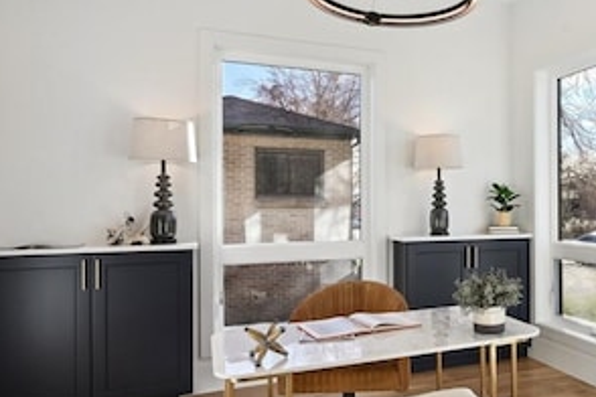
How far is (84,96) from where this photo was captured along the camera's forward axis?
3.87m

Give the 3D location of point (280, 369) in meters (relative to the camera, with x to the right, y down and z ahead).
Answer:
(-0.04, 0.57, 1.89)

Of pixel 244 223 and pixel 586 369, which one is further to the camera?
pixel 244 223

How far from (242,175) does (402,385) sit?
6.68 ft

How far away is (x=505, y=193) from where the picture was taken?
4215 millimetres

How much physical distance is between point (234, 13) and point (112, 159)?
126cm

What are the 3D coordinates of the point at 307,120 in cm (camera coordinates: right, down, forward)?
(11, -58, 426)

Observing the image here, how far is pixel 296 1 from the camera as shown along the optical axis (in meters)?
4.14

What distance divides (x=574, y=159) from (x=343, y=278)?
78.1 inches

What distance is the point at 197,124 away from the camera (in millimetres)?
3983

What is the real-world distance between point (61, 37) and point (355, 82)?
190 centimetres

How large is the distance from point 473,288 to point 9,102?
9.73 feet

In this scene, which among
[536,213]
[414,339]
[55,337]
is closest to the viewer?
[414,339]

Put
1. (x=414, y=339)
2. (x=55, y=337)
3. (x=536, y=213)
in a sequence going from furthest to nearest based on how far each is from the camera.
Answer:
1. (x=536, y=213)
2. (x=55, y=337)
3. (x=414, y=339)

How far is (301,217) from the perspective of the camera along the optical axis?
4.22 meters

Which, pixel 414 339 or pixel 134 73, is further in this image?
pixel 134 73

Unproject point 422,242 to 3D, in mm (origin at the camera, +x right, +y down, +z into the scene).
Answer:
(928, 322, 3969)

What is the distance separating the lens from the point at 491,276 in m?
2.22

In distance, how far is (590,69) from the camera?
3.67m

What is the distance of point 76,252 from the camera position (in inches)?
135

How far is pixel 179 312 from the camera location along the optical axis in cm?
356

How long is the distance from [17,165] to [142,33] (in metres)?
1.09

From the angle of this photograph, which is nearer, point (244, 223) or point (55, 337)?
point (55, 337)
